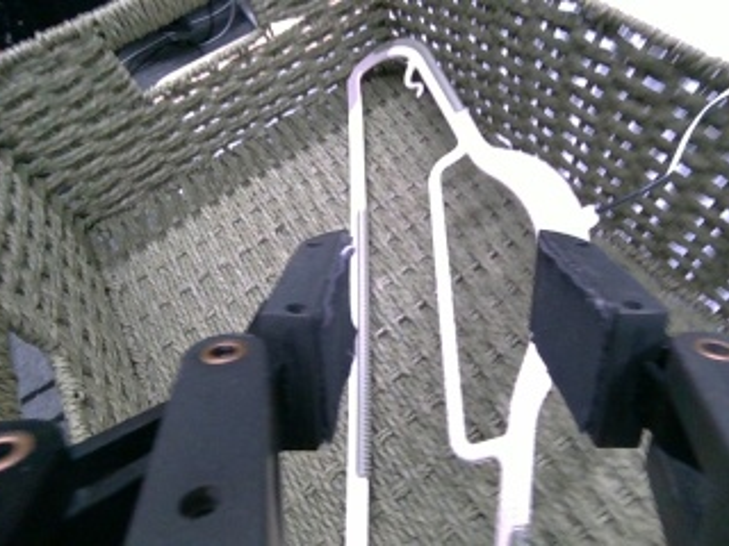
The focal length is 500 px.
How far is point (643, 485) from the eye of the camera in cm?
19.7

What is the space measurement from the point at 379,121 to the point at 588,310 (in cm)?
28.8

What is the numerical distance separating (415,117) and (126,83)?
176mm

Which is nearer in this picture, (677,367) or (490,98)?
(677,367)

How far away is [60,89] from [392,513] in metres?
0.28

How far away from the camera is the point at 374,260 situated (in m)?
0.28

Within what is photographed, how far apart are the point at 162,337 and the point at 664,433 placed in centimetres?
27.0

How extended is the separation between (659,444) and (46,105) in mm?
325

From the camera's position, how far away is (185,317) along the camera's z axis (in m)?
0.29

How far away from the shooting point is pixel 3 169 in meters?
0.27

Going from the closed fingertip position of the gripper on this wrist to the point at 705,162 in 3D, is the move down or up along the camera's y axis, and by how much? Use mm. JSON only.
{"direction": "up", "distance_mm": 50}

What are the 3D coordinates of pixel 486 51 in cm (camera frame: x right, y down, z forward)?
(6.7, -12.1, 26.4)

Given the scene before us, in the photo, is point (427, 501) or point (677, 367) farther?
point (427, 501)

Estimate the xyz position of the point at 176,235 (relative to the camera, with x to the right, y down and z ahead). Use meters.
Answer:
(-0.119, -0.024, 0.329)

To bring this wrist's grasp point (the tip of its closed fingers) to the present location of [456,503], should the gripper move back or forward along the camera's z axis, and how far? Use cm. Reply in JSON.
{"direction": "forward", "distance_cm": 9.9}

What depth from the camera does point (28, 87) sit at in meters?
0.27

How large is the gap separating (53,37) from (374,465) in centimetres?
26.6

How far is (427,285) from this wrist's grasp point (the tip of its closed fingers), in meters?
0.16

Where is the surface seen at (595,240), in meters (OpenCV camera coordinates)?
(0.126, -0.018, 0.258)

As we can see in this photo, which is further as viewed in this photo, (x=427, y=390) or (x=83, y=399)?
(x=427, y=390)

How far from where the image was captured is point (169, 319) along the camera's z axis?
0.30m

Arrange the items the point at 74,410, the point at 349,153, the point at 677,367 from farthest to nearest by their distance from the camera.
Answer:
1. the point at 349,153
2. the point at 74,410
3. the point at 677,367

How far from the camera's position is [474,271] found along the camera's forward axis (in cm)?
26.5

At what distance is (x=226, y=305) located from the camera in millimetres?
292

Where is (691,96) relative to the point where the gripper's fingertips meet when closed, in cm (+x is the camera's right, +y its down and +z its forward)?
(9.8, -7.2, 5.6)

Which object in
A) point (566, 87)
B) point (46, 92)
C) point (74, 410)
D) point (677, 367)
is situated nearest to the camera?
point (677, 367)

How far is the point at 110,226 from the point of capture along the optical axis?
0.35m
